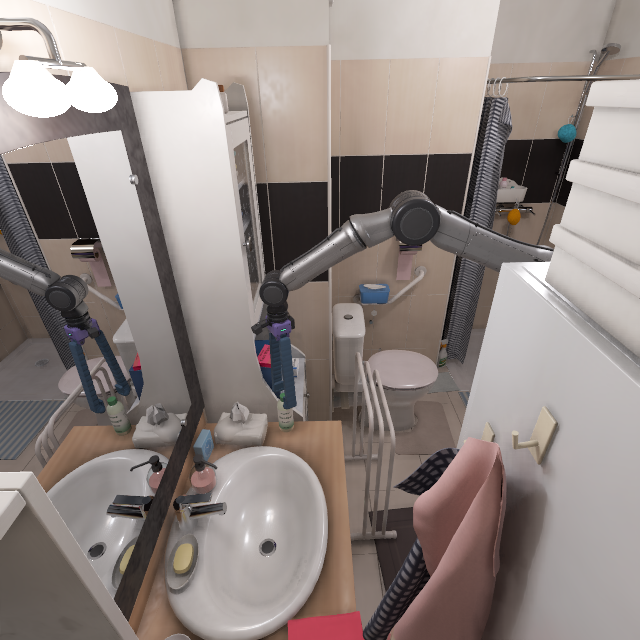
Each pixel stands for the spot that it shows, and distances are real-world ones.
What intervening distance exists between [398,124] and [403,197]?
1.344 m

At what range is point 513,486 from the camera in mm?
441

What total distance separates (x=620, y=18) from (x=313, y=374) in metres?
2.778

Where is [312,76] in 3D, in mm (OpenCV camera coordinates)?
(-27, -868, 1344)

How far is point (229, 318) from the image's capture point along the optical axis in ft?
4.120

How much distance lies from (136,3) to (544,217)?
9.745 ft

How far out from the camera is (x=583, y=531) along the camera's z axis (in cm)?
32.3

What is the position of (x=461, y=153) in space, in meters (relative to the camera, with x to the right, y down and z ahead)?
(0.801, -0.943, 2.136)

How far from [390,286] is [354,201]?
0.629 m

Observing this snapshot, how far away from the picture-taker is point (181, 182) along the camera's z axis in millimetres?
1031

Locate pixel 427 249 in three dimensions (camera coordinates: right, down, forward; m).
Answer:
(0.692, -0.454, 2.428)

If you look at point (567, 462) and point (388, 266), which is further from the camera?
point (388, 266)

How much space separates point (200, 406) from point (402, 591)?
3.039ft

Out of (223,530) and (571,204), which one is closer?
(571,204)

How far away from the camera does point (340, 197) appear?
225.4cm

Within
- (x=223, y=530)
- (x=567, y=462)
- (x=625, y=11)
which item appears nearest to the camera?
(x=567, y=462)

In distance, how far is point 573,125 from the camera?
250.3 cm

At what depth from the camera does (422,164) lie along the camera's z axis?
2164 mm

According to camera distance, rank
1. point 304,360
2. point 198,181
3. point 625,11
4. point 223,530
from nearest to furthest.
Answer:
point 198,181 < point 223,530 < point 304,360 < point 625,11

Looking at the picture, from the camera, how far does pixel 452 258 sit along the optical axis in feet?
8.077

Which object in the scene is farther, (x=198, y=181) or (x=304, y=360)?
(x=304, y=360)

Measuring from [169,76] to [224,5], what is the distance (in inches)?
12.35

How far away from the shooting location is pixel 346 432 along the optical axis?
2445 millimetres
